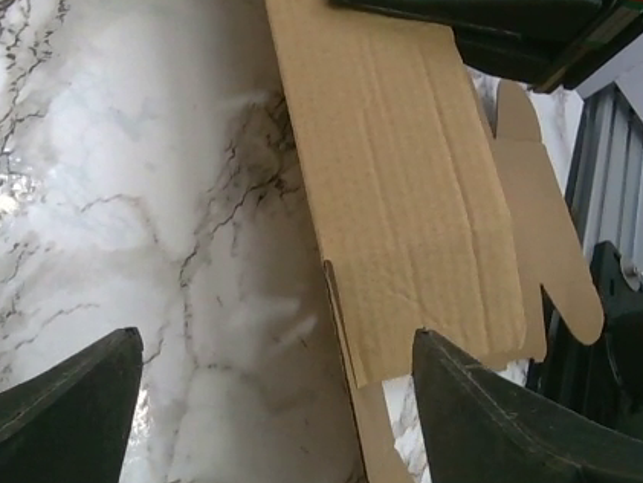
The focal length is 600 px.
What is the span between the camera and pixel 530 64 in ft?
0.707

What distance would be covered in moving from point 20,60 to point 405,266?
14.8 centimetres

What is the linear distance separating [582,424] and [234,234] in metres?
0.171

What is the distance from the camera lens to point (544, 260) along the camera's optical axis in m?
0.393

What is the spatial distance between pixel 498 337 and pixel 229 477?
0.103 metres

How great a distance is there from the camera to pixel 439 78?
0.634ft

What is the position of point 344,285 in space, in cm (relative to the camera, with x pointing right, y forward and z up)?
(0.7, 17.9, -1.3)

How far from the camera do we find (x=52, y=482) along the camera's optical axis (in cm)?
9.5

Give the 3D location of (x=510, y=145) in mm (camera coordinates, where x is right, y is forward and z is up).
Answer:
(129, 415, 65)

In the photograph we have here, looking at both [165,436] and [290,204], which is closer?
[165,436]

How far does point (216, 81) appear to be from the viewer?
0.261 m

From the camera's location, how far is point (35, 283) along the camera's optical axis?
0.595 ft

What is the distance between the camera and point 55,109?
0.675 ft

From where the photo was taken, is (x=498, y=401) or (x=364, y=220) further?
(x=364, y=220)

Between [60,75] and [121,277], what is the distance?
0.250 feet

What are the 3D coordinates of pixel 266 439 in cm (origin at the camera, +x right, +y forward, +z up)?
(-2.0, 21.8, -7.3)

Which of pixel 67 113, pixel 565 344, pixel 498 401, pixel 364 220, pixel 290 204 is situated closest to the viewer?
pixel 498 401

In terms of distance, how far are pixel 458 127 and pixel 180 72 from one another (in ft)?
0.403

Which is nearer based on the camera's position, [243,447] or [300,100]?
[300,100]

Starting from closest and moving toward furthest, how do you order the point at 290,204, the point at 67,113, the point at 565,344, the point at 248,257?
the point at 67,113, the point at 248,257, the point at 290,204, the point at 565,344

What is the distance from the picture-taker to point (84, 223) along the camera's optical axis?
0.199 meters

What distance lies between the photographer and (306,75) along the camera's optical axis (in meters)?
0.191

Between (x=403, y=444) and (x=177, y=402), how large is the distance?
11.3 cm
